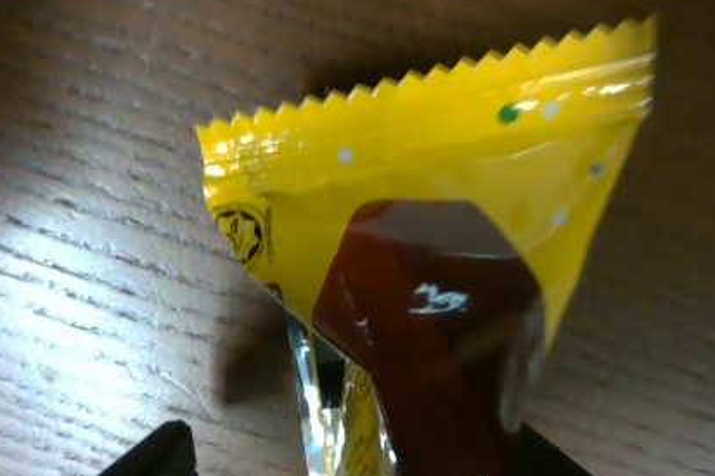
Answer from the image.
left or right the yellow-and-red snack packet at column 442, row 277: right
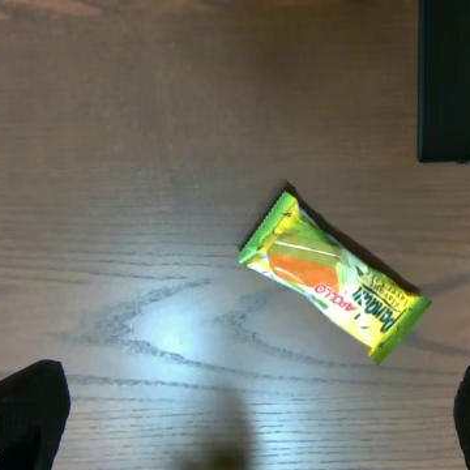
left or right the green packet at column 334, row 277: right
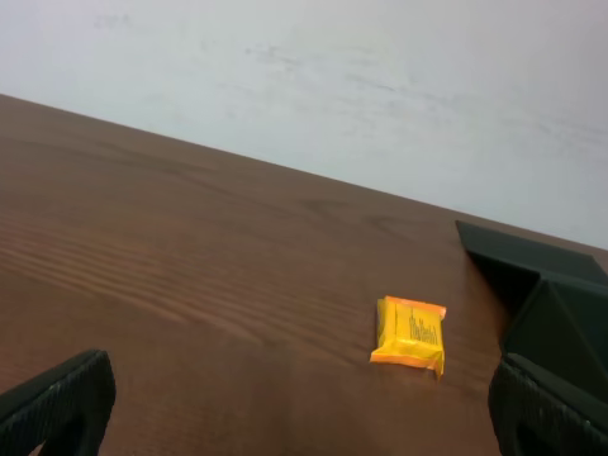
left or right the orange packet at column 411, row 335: right
